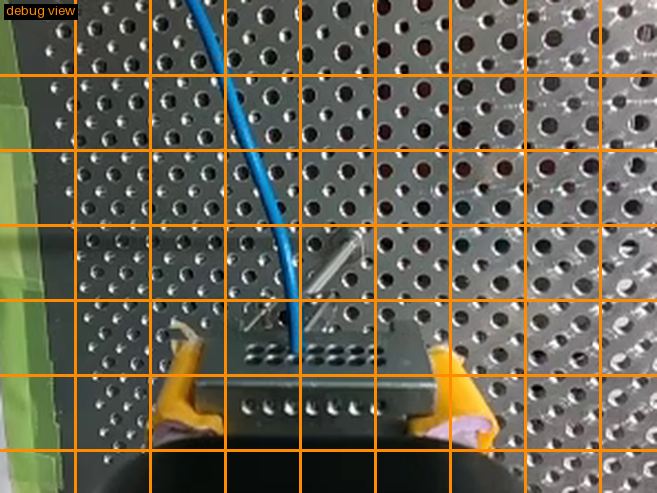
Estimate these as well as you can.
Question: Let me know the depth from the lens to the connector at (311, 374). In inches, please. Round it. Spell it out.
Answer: four inches

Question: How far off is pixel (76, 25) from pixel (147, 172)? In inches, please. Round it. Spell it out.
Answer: three inches

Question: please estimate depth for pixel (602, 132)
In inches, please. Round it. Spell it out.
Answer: thirteen inches

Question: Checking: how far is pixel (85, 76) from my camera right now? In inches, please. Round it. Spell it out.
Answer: fifteen inches

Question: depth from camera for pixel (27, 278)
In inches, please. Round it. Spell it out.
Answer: seventeen inches

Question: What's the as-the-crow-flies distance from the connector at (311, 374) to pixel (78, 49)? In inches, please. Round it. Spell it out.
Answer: thirteen inches

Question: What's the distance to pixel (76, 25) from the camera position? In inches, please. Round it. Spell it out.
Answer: fifteen inches

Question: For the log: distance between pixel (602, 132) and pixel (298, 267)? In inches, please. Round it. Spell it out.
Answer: seven inches

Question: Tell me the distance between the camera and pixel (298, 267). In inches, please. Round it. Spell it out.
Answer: fifteen inches

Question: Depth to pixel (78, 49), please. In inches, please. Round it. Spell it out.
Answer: fifteen inches

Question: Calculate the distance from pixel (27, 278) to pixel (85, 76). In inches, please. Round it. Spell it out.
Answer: five inches

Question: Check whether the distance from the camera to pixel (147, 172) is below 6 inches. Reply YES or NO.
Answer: NO

